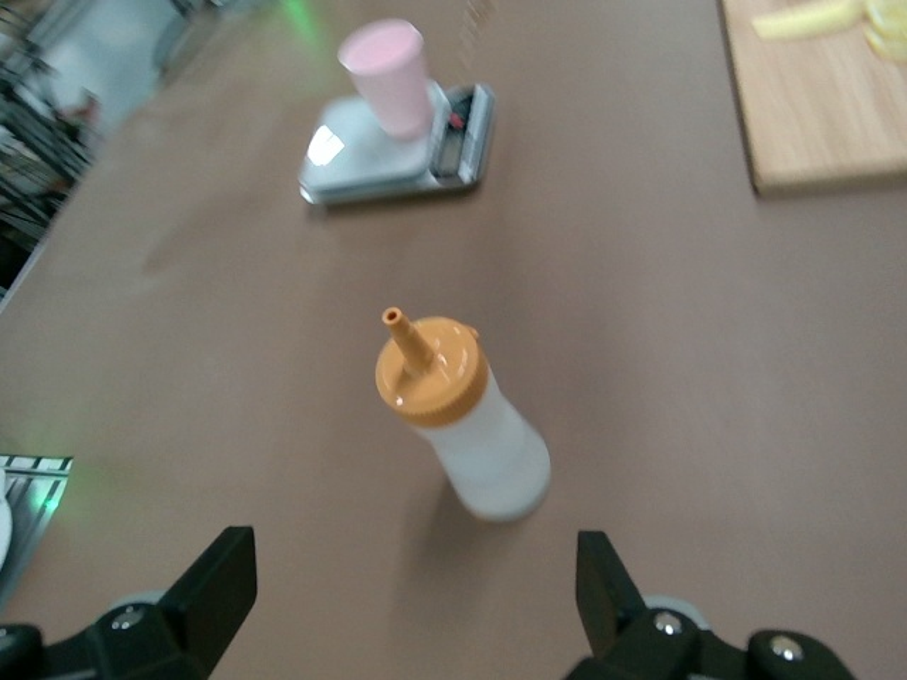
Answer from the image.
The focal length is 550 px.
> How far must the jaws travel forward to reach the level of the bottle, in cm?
9.8 cm
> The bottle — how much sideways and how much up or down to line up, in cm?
Right 0.2 cm, up 3.0 cm
